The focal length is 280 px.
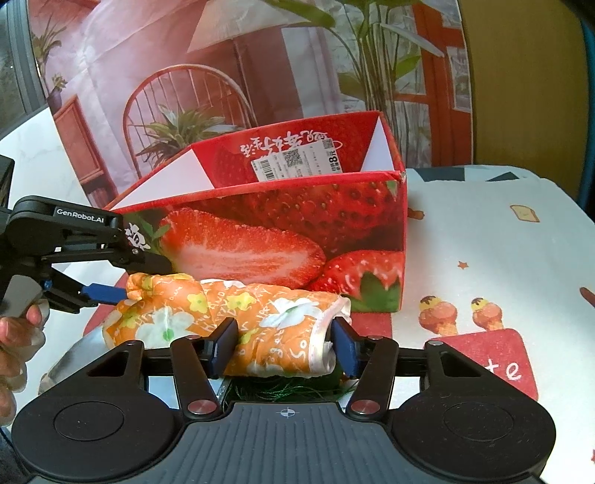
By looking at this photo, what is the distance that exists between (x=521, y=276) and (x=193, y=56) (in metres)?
0.731

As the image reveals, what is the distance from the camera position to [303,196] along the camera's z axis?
6.99 inches

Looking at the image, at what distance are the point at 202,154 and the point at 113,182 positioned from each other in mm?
577

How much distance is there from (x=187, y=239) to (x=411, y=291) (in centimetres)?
20.9

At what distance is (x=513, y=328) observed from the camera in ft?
0.569

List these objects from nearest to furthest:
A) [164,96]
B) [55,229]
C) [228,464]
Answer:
[228,464], [55,229], [164,96]

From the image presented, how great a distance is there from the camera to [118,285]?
14.85 inches

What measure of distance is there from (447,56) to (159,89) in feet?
2.230

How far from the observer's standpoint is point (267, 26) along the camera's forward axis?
1.423 ft

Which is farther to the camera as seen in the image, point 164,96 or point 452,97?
point 164,96

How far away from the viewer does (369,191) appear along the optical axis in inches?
6.40

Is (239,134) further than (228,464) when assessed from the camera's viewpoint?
Yes

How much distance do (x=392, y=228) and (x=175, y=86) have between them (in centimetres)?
65.4

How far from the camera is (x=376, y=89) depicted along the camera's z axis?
48.6 centimetres

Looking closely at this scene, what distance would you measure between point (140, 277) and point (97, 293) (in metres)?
0.064

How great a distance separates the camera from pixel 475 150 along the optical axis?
19.49 inches

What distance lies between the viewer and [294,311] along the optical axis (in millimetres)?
143

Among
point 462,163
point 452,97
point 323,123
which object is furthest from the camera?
point 462,163

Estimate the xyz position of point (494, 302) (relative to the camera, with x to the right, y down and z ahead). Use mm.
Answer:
(191, 38, 201)

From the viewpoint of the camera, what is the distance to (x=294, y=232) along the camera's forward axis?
0.198 meters

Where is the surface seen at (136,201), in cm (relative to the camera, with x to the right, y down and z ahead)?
(-18.9, -7.4, 31.0)

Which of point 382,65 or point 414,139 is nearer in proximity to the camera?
point 382,65

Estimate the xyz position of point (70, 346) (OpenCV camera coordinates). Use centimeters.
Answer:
(-30.0, 11.9, 28.7)
